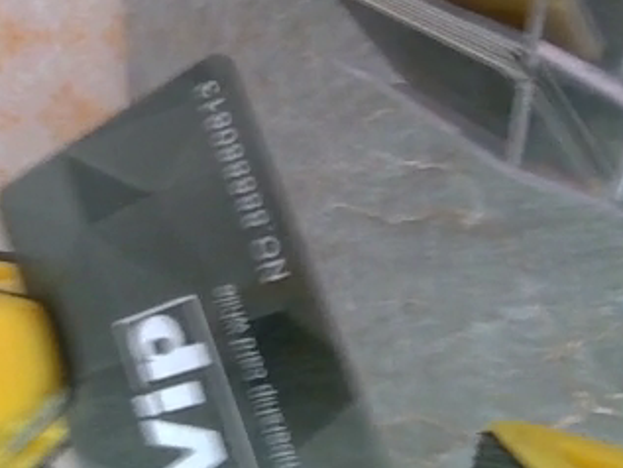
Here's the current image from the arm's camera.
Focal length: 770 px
The distance between the lens and the surface at [177, 429] is 11.2 centimetres.
In this image, the depth of the surface at [203, 370] is roughly 10.9 centimetres.
The camera's distance to the surface at [419, 276] comes out to 30.4 centimetres.
